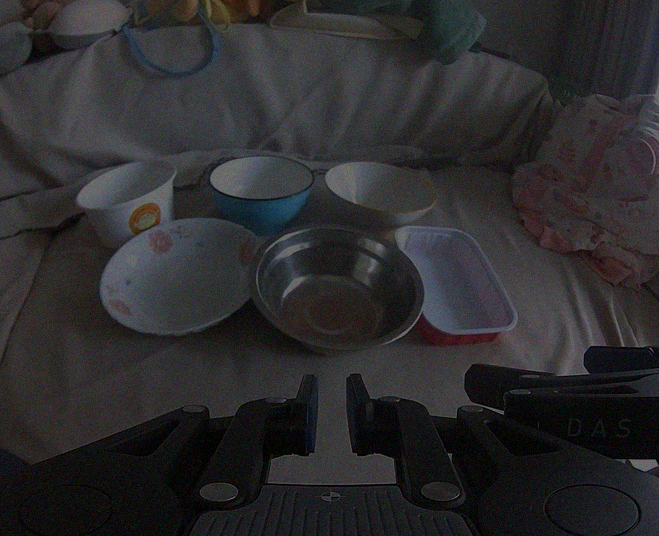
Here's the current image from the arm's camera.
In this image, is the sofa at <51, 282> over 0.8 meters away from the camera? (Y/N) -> N.
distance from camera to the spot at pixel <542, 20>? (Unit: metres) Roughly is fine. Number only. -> 0.91
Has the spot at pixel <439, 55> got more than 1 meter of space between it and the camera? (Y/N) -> N.
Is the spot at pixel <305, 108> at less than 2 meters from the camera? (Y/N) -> Y.
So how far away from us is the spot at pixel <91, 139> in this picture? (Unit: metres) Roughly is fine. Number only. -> 0.57
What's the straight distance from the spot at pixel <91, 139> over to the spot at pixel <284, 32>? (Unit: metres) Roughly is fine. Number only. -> 0.41
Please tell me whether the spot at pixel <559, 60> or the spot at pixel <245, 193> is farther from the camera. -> spot at pixel <559, 60>
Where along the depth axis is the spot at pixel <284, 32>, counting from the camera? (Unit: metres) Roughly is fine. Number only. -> 0.60
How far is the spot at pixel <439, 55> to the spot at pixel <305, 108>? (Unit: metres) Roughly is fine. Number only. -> 0.30
